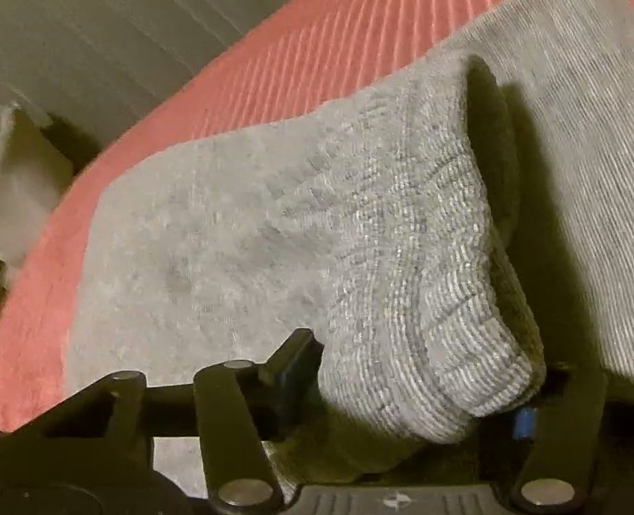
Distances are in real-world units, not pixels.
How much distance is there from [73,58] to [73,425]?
1.621 m

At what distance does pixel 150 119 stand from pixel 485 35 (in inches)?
21.47

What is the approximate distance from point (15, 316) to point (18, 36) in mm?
1105

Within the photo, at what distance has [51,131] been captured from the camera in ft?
5.614

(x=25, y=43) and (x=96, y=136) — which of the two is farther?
(x=96, y=136)

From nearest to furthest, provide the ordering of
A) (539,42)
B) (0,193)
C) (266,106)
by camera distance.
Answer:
(539,42), (266,106), (0,193)

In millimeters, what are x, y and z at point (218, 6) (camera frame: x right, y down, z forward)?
(-271, -625, 1193)

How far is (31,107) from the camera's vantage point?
160.7cm

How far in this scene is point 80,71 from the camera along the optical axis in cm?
143.1

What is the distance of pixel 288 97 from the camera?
39.6 centimetres

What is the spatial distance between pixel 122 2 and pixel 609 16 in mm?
1359

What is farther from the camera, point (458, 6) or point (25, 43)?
point (25, 43)

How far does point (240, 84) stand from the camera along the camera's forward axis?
1.566ft

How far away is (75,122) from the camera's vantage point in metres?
1.653

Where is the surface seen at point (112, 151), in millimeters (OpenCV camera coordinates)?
(-301, -147, 700)

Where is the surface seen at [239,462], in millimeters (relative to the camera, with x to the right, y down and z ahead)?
(-12, 29, 69)

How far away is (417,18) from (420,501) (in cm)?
32.9

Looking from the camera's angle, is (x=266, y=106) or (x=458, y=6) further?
(x=266, y=106)

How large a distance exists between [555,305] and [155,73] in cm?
149.1

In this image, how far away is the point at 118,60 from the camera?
1386 mm

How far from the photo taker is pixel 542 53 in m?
0.172

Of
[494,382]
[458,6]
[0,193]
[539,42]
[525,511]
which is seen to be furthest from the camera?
[0,193]

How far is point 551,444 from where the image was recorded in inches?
2.61
